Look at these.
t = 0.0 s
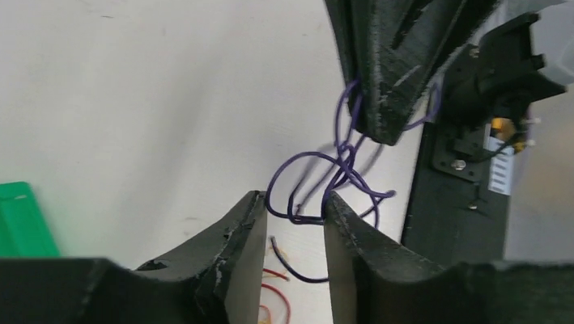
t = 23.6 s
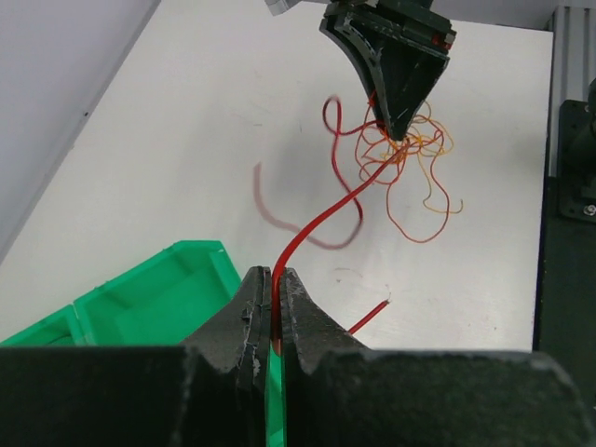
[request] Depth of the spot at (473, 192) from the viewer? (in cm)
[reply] About 56.0 centimetres
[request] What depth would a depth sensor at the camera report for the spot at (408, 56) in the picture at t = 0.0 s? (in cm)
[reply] About 11.8 centimetres
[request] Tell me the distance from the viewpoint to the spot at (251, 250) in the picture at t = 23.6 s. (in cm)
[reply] About 54.2 centimetres
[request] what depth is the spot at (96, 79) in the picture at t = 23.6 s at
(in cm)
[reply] About 68.7 centimetres
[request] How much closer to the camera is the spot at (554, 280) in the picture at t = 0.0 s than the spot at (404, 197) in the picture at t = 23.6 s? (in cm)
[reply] 53.1 centimetres
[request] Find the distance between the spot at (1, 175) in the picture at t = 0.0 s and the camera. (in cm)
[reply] About 36.5 centimetres
